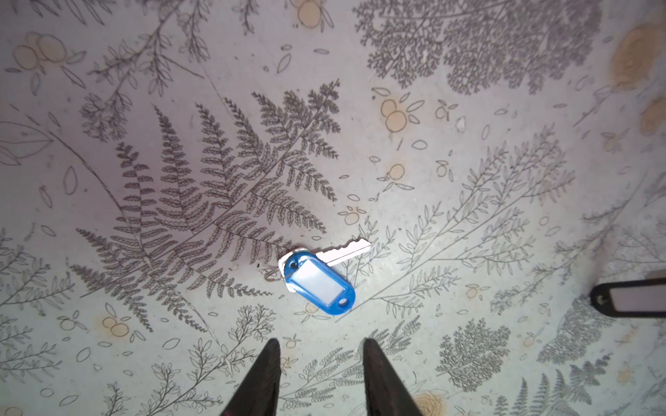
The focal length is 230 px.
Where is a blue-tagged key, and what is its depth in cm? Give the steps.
Pixel: (310, 278)
Opposite edges: (323, 251), (334, 314)
Size in the image = √((334 - 323)² + (314 - 251)²) = 64 px
Real size ≈ 3.8 cm
Depth = focal length × real size / size in the image = 230 × 3.8 / 64 = 13.7 cm
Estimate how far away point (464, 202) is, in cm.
13.8
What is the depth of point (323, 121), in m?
0.12
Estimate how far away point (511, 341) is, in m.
0.17
